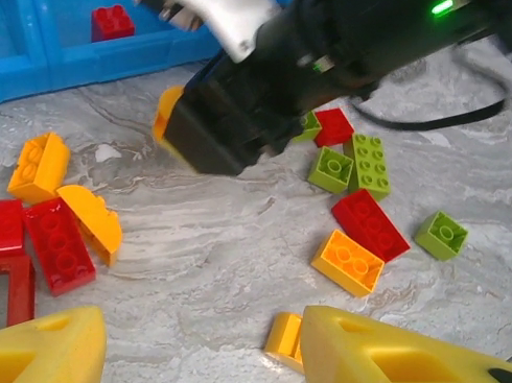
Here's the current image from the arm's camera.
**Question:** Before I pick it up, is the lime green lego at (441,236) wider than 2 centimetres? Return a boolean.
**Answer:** true

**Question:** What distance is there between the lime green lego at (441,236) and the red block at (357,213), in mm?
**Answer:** 80 millimetres

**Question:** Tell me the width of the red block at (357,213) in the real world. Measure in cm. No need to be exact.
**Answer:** 3 centimetres

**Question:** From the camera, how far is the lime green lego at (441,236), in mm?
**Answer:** 361 millimetres

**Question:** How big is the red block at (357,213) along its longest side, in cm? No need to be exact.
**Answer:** 6 centimetres

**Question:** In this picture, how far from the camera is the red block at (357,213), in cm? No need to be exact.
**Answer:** 36 centimetres

